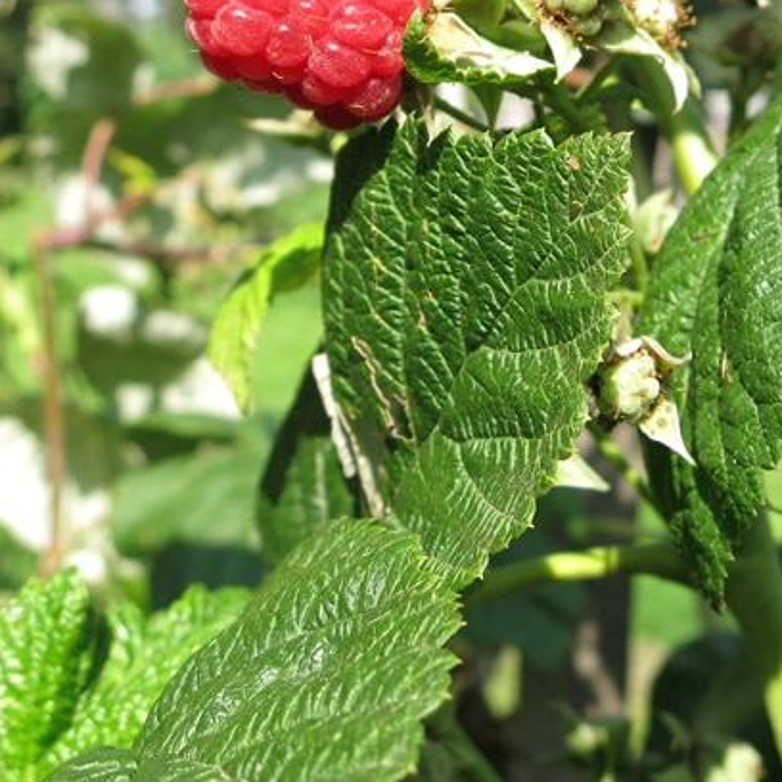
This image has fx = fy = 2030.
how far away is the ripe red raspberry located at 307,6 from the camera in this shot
About 16.6 centimeters

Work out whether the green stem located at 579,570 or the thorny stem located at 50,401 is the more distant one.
The thorny stem

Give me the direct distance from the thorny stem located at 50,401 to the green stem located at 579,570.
About 23.2 centimeters

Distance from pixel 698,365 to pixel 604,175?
About 1.9 centimeters

